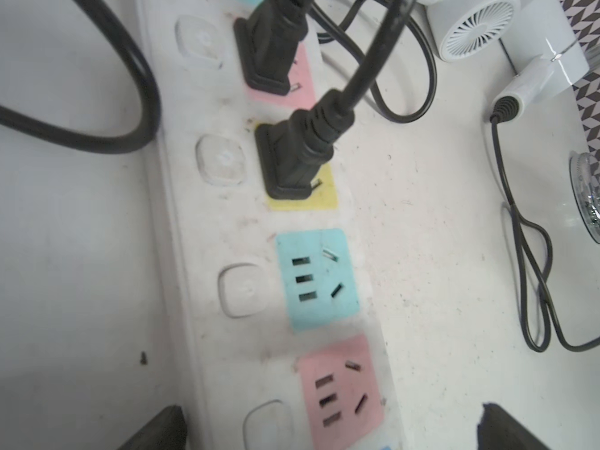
Input: Is distance camera to the pink socket at column 304, row 89 smaller than 20 cm?
Output: Yes.
Input: Work out how much farther the teal socket at column 318, row 277 lies from the camera than pixel column 201, row 368 does. Answer in centimeters. A rough figure will do.
Output: 3
Input: Please tell me the depth of the yellow socket at column 320, row 199 as seen from the camera. Answer in centimeters. A rough figure will do.
Output: 13
Input: Which is the far one, pixel column 428, row 436 or pixel column 220, row 323?
Output: pixel column 428, row 436
Input: Depth of pixel column 244, row 82 from the viewer (centimeters)? A rough figure will do.
Output: 13
